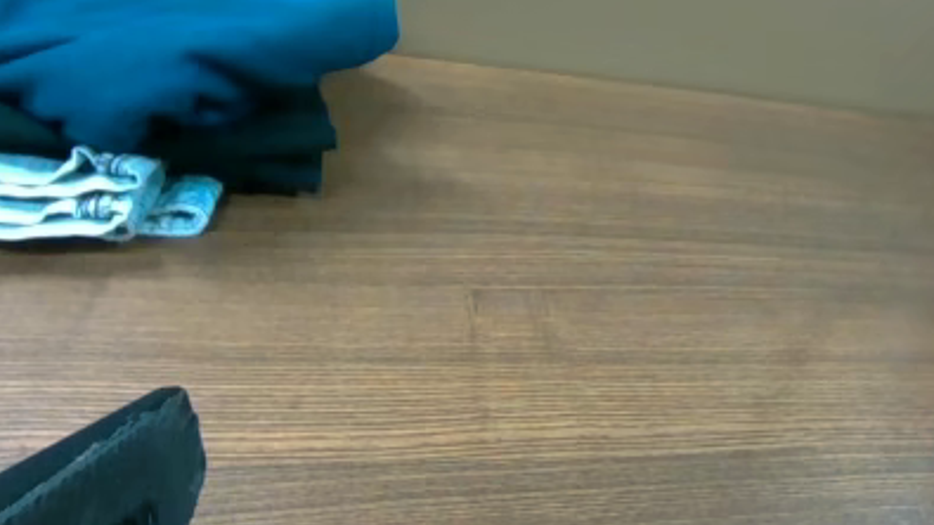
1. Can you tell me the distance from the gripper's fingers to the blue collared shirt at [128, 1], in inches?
13.8 inches
